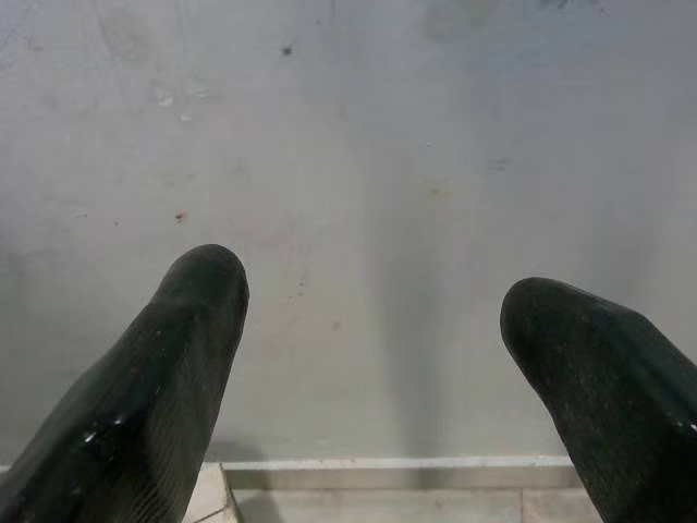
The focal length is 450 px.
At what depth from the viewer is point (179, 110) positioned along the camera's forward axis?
503mm

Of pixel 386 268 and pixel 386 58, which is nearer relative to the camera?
pixel 386 58

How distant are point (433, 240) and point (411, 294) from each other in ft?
0.312

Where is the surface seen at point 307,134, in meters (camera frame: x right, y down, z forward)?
(-0.051, -0.143, 0.509)

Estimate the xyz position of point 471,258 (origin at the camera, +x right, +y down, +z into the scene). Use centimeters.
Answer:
(16.0, -0.1, 59.6)

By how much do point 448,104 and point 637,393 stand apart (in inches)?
18.18

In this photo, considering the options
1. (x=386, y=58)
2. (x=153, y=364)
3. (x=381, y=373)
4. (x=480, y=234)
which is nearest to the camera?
(x=153, y=364)

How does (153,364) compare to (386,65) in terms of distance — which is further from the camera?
(386,65)

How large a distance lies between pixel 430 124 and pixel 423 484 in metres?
0.724

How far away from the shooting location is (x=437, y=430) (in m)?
0.818

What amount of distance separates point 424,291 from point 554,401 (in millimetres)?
552

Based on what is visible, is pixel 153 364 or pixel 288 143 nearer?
pixel 153 364

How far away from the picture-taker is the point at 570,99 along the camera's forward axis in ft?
1.549

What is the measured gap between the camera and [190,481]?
7.3 cm

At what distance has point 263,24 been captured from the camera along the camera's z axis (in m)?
0.448

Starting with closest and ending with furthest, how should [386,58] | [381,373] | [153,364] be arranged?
[153,364] < [386,58] < [381,373]

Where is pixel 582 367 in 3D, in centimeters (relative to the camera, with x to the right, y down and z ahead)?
(3.9, 1.9, 7.5)

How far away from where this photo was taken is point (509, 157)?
1.681ft

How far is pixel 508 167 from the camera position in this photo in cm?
51.9

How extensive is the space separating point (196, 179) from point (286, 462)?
2.017 feet

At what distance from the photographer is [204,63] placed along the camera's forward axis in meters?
0.473

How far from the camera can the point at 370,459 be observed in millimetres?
873

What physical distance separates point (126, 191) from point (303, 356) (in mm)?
357
